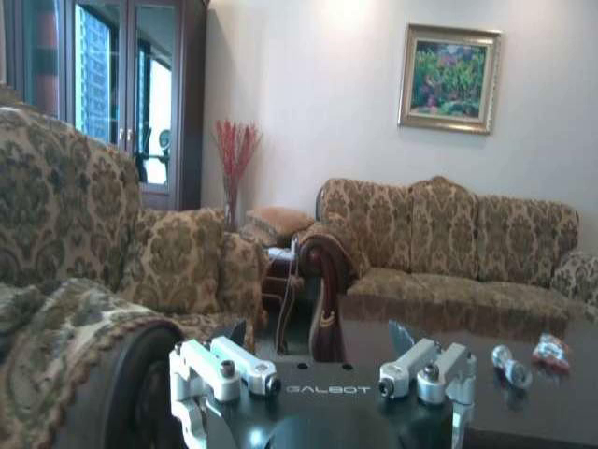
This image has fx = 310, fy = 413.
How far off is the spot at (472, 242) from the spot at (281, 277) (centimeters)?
159 centimetres
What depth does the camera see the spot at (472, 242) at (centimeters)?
247 centimetres
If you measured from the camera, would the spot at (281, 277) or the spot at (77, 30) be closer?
The spot at (281, 277)
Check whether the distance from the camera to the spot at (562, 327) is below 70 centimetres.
No
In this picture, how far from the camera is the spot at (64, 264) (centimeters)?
106 centimetres
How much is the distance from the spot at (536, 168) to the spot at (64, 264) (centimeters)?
340 centimetres
